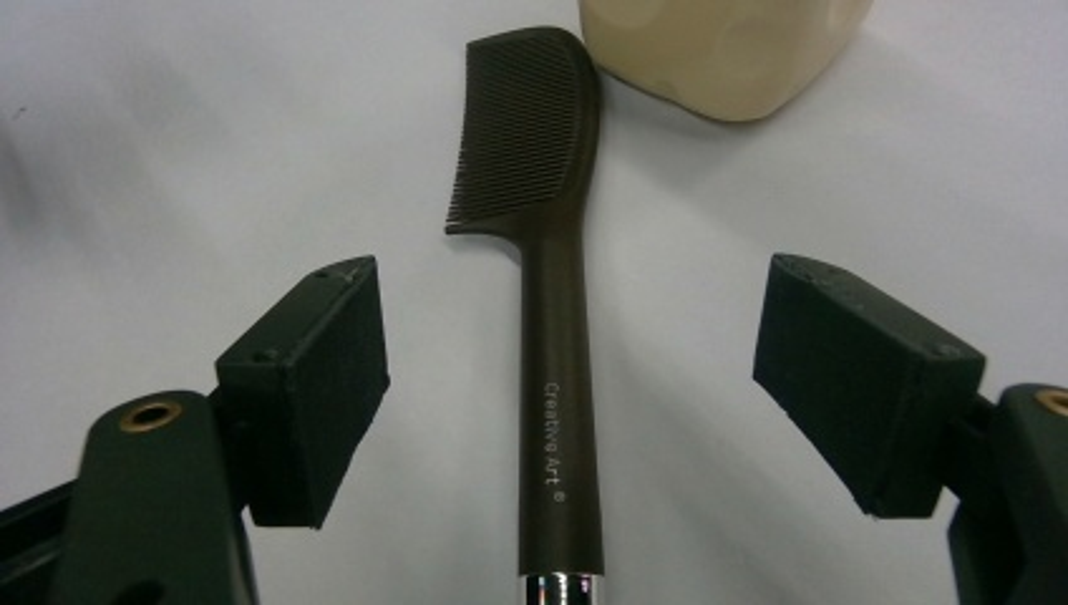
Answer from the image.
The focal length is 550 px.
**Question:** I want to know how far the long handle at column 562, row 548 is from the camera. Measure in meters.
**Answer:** 0.11m

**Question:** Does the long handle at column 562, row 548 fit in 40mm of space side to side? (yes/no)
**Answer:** yes

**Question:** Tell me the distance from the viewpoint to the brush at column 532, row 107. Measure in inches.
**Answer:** 8in

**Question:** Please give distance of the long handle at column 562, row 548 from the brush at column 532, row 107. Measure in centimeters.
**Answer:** 15cm

